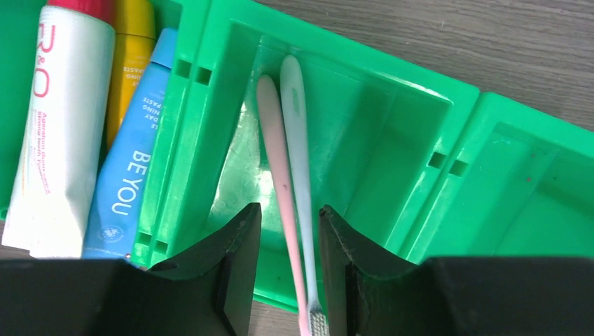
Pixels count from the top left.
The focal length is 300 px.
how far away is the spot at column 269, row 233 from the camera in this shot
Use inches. Approximately 9.4 inches.
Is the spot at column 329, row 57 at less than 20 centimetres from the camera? Yes.
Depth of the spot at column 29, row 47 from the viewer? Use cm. Roughly 17.6 centimetres from the viewpoint.
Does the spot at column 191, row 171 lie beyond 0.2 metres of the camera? No.
